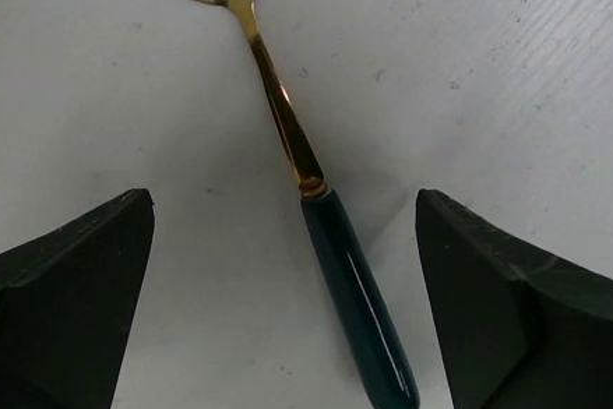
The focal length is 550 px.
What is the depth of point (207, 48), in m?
0.142
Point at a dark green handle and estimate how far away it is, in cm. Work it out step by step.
Location: (376, 349)
Endpoints: (339, 317), (382, 300)
Span in the image = sqrt((382 - 339)**2 + (317 - 300)**2) = 46 px
Real span ~ 1.4 cm
Depth = focal length * real span / span in the image = 550 * 1.4 / 46 = 16.7 cm
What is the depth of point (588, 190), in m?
0.157
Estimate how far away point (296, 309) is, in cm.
17.3
